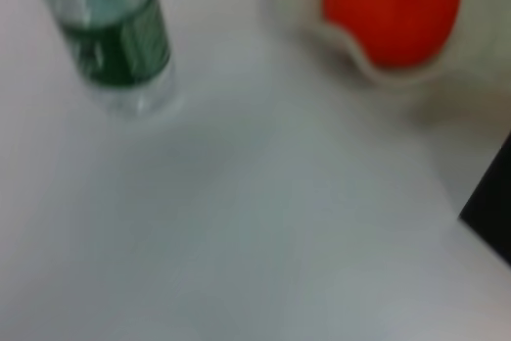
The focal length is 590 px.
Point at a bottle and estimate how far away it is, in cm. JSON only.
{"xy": [115, 34], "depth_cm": 31.5}
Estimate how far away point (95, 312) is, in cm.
32.3
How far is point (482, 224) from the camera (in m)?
0.33
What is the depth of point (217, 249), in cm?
33.7
